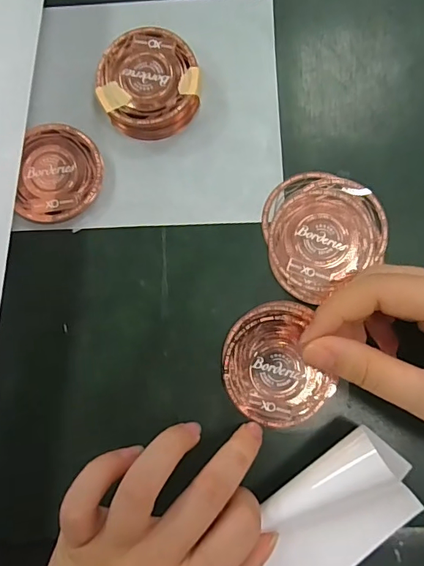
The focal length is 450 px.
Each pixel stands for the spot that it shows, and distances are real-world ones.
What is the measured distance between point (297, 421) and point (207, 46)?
23.5cm

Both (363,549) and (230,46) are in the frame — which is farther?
(230,46)

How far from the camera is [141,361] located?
260mm

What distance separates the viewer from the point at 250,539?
0.210 meters

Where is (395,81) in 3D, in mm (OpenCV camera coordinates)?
(116, -127, 287)

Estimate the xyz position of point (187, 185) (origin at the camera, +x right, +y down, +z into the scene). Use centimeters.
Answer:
(-1.5, -5.9, 27.6)

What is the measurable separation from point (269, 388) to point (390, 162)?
155 mm

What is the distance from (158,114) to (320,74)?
4.30 inches

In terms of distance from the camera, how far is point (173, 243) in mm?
270

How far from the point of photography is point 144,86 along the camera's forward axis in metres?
0.263

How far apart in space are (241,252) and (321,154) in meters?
0.079

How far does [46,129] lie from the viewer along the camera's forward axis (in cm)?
27.1

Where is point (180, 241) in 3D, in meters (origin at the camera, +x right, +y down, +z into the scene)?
(-0.019, -0.025, 0.270)

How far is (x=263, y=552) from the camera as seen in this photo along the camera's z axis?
22.7cm

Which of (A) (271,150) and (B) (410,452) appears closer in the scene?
(B) (410,452)

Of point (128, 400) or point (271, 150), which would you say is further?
point (271, 150)

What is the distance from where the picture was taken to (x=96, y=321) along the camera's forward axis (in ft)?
0.862

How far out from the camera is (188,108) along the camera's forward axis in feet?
0.878

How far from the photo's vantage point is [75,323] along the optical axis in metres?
0.262

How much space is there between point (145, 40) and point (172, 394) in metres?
0.208

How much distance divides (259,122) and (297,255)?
0.088 metres
